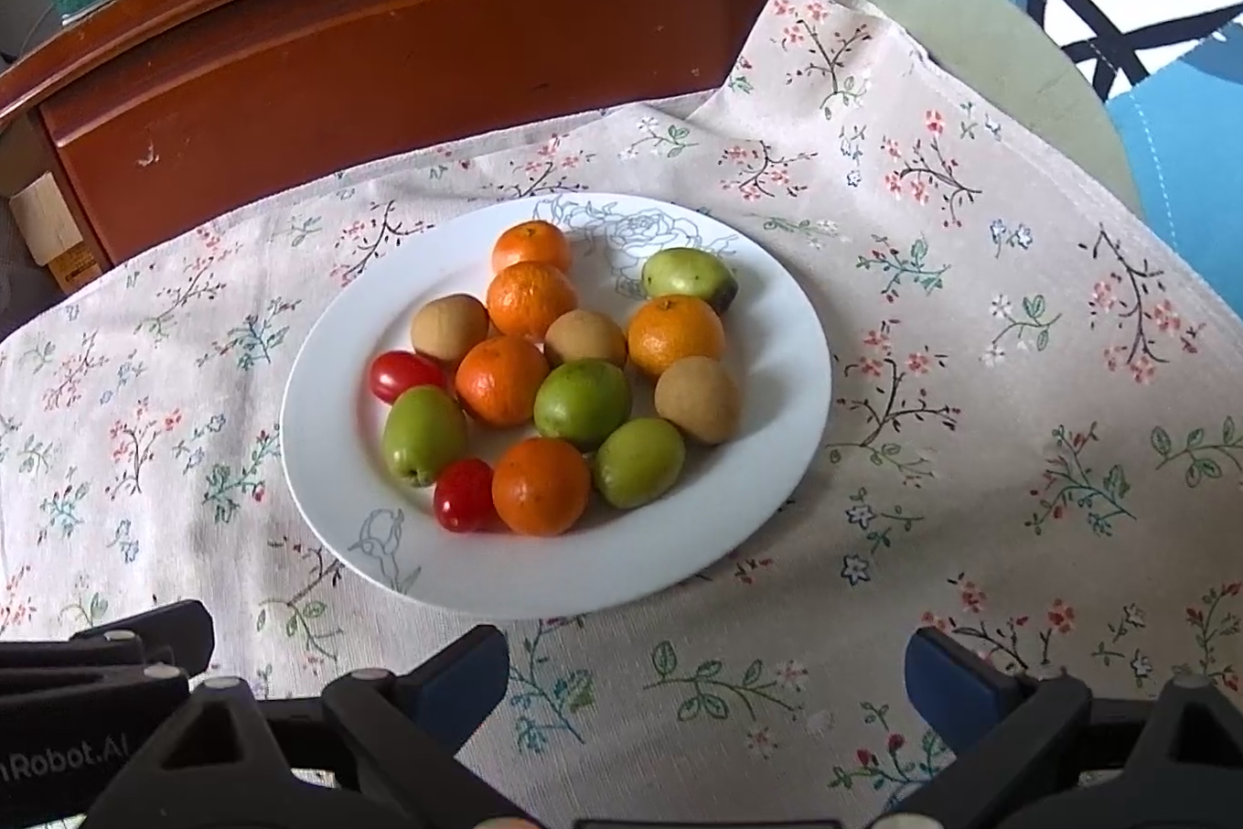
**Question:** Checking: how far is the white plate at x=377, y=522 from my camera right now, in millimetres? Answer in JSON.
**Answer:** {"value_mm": 197}

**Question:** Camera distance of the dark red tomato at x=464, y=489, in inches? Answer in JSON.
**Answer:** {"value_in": 7.7}

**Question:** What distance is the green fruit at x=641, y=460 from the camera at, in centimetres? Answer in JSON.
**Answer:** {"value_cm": 20.1}

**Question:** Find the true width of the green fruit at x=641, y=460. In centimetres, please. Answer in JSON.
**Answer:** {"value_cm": 3.0}

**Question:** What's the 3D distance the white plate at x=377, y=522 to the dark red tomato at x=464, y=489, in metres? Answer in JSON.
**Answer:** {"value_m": 0.033}

